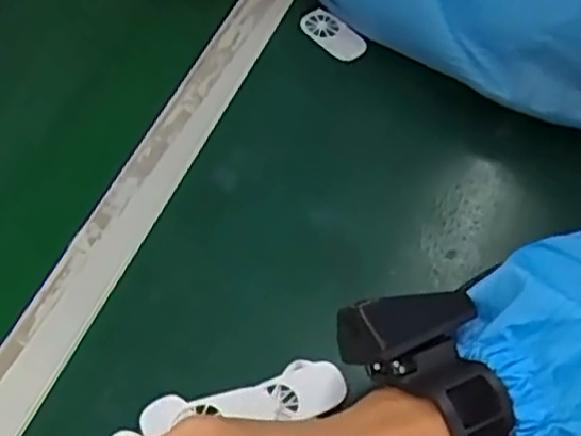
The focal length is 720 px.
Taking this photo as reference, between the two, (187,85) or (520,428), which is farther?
(187,85)

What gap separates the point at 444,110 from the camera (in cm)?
54.2

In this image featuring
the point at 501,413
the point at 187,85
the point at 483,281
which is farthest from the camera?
the point at 187,85

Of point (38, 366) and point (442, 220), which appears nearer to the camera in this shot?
point (38, 366)

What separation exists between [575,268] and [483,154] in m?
0.179

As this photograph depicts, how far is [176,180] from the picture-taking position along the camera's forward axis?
1.609ft

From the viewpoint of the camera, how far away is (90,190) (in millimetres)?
860

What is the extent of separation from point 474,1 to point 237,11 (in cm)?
19.6

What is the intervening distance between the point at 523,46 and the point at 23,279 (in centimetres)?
66.7

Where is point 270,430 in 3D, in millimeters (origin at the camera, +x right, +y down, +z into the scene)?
(-8, 86, 290)

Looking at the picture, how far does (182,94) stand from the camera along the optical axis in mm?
540

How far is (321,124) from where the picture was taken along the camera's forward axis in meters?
0.527

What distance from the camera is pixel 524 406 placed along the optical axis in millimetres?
316

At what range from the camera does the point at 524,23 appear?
473 millimetres

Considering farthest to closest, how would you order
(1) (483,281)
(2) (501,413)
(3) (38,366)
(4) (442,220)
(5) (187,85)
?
(5) (187,85)
(4) (442,220)
(3) (38,366)
(1) (483,281)
(2) (501,413)

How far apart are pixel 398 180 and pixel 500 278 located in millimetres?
153

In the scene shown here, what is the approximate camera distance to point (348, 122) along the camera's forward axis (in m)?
0.527

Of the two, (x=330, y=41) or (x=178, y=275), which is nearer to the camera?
(x=178, y=275)

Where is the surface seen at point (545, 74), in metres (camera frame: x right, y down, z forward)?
(0.168, -0.095, 0.472)

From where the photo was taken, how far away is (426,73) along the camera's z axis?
0.542 m

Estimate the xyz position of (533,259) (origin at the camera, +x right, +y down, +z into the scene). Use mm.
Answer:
(124, 21, 362)

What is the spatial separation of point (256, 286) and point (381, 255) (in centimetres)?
8.3

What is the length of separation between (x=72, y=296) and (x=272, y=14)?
279 millimetres
